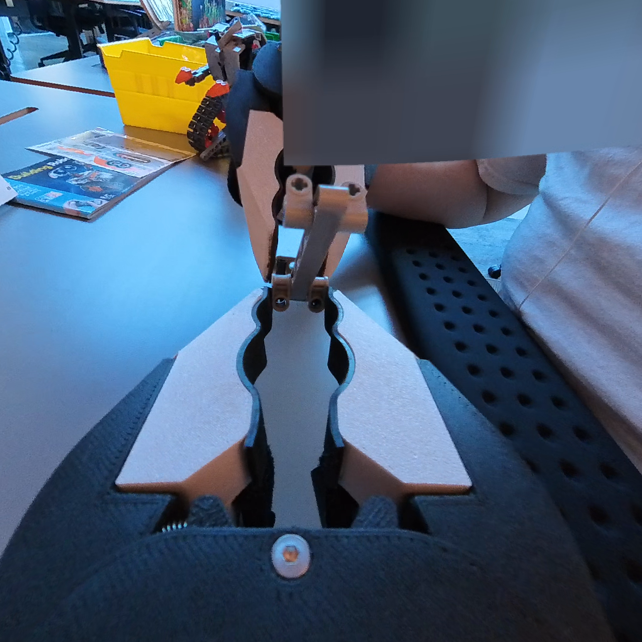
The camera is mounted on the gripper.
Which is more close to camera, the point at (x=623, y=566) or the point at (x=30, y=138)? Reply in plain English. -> Comparing the point at (x=623, y=566) and the point at (x=30, y=138), the smaller distance from the camera belongs to the point at (x=623, y=566).
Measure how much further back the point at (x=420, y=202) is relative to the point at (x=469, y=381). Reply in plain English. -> The extra depth of the point at (x=420, y=202) over the point at (x=469, y=381) is 139 mm.
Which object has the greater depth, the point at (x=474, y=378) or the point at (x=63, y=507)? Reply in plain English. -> In terms of distance to the camera, between the point at (x=474, y=378) and the point at (x=63, y=507) the larger belongs to the point at (x=474, y=378).
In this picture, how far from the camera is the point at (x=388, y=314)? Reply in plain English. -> Relative to the camera, the point at (x=388, y=314) sits at a depth of 289 mm.
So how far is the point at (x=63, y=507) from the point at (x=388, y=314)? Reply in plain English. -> The estimated distance from the point at (x=388, y=314) to the point at (x=63, y=507) is 257 mm.
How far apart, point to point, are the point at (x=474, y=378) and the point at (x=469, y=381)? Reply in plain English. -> Measured in 3D, the distance from the point at (x=474, y=378) to the point at (x=469, y=381) is 4 mm.
